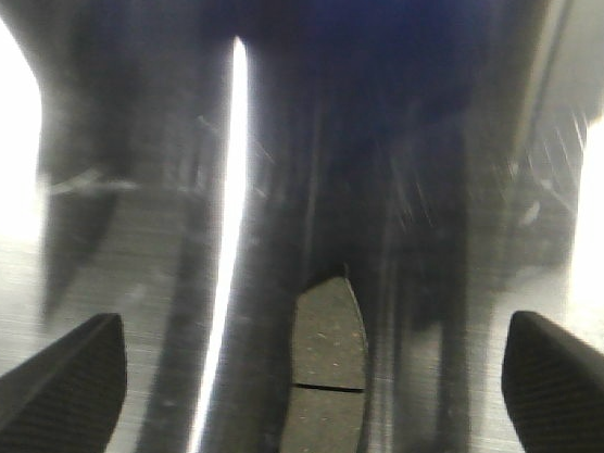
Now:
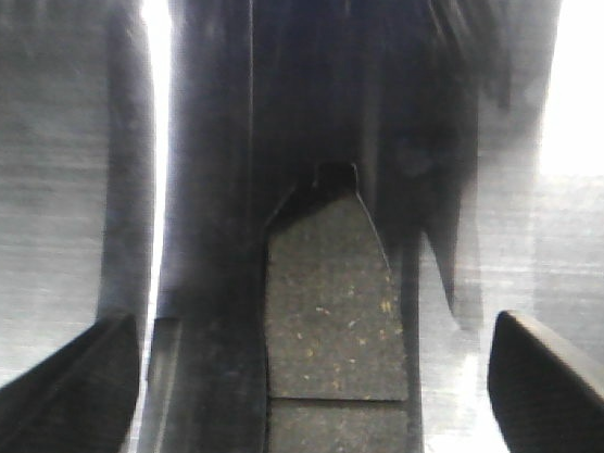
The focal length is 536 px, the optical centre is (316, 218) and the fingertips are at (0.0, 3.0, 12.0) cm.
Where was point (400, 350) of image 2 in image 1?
[361, 360]
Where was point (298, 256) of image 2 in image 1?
[311, 306]
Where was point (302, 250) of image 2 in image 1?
[313, 302]
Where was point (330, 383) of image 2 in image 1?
[323, 376]
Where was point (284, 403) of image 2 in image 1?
[298, 387]
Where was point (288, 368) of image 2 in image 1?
[302, 367]
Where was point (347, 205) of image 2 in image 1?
[337, 281]
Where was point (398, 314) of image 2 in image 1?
[361, 339]
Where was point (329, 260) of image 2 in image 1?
[327, 308]
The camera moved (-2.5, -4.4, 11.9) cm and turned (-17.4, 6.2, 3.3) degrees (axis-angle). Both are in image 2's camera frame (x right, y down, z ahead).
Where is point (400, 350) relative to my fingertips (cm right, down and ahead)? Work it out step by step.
Same point in image 1: (361, 360)
Lens distortion: small
Corrected for the turn = (361, 360) rotated by (17.4, -6.2, -3.3) degrees = (305, 193)
Parallax in y = 193 - 350 = -157 px
Pixels from centre = 193 - 218 = -25 px
Depth = (focal length * move down - pixels from centre * move ahead) / parallax = (536 * (-4.4) - (-25) * 11.9) / (-157) = (-2358.4 - (-297.5)) / (-157) = -2060.9 / (-157) = 13.1 cm
Right of the camera = (x - centre x) * depth / focal length = (400 - 316) * 13.1 / 536 = 2.1 cm
Down from the camera = (y - centre y) * depth / focal length = (350 - 218) * 13.1 / 536 = 3.2 cm
Offset = (right, down, depth) - fingertips = (2.1, 3.2, 13.1) - (0.0, 3.0, 12.0) = (2.1, 0.2, 1.1) cm
If I closed now, would that point be between the fingertips? maybe
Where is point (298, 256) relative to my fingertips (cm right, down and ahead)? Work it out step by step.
Same point in image 1: (311, 306)
Lens distortion: small
Corrected for the turn = (311, 306) rotated by (17.4, -6.2, -3.3) degrees = (253, 144)
Parallax in y = 144 - 256 = -112 px
Pixels from centre = 144 - 218 = -74 px
Depth = (focal length * move down - pixels from centre * move ahead) / parallax = (536 * (-4.4) - (-74) * 11.9) / (-112) = (-2358.4 - (-880.6)) / (-112) = -1477.8 / (-112) = 13.2 cm
Right of the camera = (x - centre x) * depth / focal length = (298 - 316) * 13.2 / 536 = -0.4 cm
Down from the camera = (y - centre y) * depth / focal length = (256 - 218) * 13.2 / 536 = 0.9 cm
Offset = (right, down, depth) - fingertips = (-0.4, 0.9, 13.2) - (0.0, 3.0, 12.0) = (-0.4, -2.1, 1.2) cm
If I closed now, would that point be between the fingertips? no
